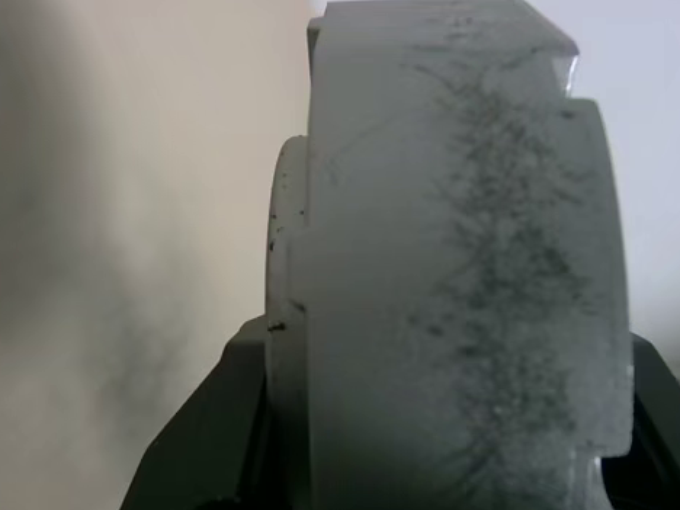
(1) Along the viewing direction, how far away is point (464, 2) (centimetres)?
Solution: I'd estimate 8.3 cm.
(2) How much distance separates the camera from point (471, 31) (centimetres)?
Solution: Close to 7.4 cm.
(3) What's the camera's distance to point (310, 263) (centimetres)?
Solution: About 6.1 cm from the camera.
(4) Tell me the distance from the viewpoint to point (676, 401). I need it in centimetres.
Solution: It's about 6.5 cm away.
